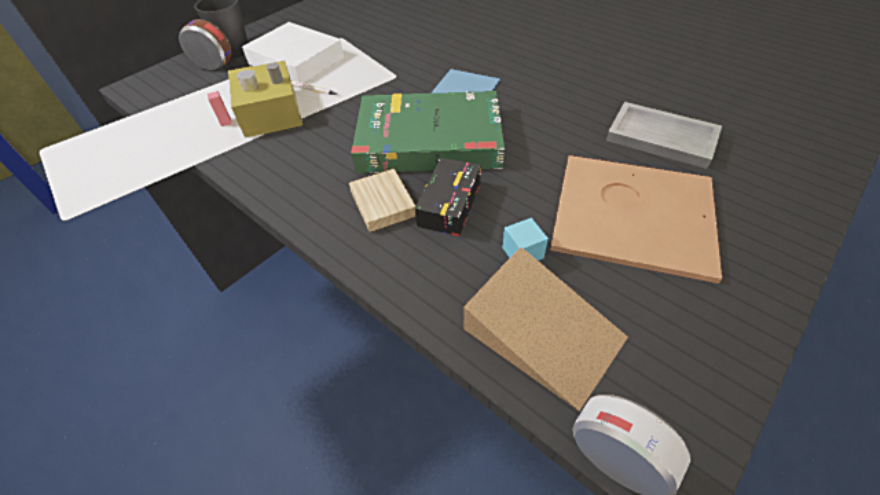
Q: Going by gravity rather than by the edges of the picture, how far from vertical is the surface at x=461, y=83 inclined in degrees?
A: 90 degrees
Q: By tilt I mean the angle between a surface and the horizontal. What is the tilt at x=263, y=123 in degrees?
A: 90 degrees
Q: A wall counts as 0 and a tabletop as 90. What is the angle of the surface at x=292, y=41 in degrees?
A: 90 degrees
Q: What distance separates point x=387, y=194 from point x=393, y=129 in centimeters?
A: 12 centimeters
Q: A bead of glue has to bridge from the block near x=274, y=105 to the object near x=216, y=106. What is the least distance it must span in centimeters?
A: 2 centimeters
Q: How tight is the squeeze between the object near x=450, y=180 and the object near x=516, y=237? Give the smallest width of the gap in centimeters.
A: 6 centimeters
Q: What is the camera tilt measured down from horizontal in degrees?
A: 50 degrees
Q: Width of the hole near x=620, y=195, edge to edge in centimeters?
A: 5 centimeters
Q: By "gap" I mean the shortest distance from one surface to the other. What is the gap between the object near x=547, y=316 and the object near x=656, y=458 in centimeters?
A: 2 centimeters
